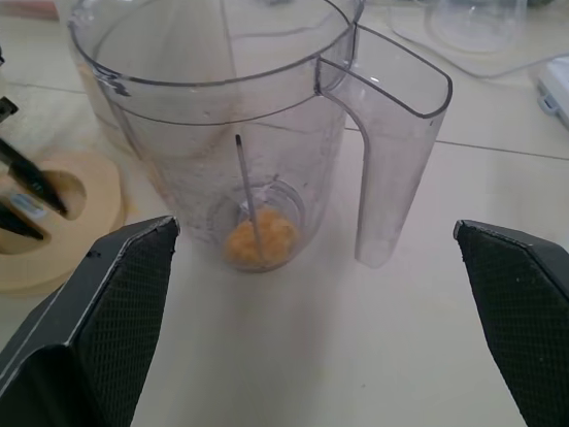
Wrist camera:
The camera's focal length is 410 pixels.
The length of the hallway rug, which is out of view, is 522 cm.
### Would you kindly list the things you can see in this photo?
I can see a clear plastic pitcher-like container with a handle and some orange contents, a round tan object with dark parts, a pale tabletop, a clear container in the background, a cable, part of a white object at the right edge, and two dark gripper fingers.

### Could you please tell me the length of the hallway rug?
The hallway rug is 522 cm long.

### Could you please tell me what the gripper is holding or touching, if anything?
The gripper's jaws are open and don't appear to be holding anything.

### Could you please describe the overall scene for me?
The view looks down on a pale tabletop, with two dark, textured gripper fingers at the lower left and right edges. A large transparent container with a handle stands near the top, with something orange visible at its base. A round tan object lies to the left, and other items, including a cable and a clear container, are in the background.

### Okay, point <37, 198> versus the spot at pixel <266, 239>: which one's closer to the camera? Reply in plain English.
Of the spot at pixel <266, 239> and point <37, 198>, the one nearer the lens is the spot at pixel <266, 239>.

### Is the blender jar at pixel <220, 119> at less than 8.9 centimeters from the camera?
No.

